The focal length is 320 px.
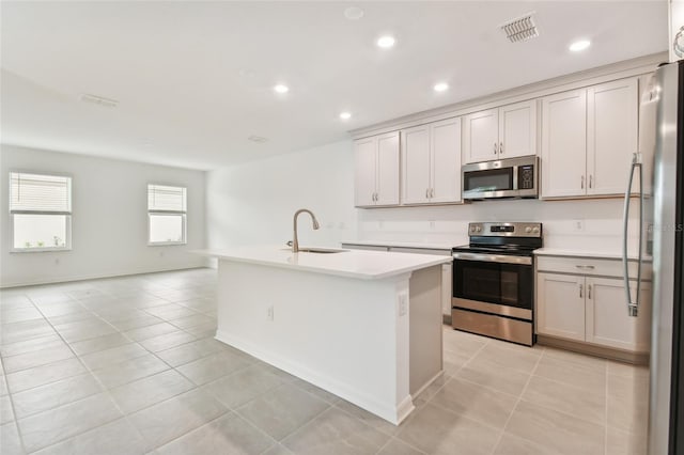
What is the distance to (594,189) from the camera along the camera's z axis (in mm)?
2979

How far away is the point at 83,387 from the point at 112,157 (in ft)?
19.9

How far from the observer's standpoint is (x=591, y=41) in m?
2.46

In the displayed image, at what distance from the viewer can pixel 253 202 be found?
23.6 ft

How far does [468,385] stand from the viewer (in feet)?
7.68

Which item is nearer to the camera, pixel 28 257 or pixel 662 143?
pixel 662 143

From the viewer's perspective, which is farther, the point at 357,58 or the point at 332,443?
the point at 357,58

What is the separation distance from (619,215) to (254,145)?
5268 mm

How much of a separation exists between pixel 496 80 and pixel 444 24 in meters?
1.18

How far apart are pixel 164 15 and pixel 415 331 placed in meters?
2.76

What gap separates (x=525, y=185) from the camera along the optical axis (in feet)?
10.8

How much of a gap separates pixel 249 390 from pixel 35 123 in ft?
16.6

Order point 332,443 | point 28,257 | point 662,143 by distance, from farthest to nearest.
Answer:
point 28,257
point 332,443
point 662,143

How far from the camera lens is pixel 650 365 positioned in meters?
1.13

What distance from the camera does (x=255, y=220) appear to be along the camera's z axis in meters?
7.14

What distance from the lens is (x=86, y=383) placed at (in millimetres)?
2363

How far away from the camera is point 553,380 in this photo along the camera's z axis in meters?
2.41

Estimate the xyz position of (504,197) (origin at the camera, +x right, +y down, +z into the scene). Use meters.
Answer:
(1.76, -0.33, 3.40)

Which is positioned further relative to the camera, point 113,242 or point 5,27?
point 113,242

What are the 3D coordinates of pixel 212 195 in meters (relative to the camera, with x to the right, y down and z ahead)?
(-3.47, -0.84, 8.43)

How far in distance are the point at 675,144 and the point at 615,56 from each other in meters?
2.35

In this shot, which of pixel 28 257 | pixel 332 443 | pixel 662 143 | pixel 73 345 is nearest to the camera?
pixel 662 143

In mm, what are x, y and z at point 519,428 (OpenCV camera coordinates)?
(1039, 1177, 1842)
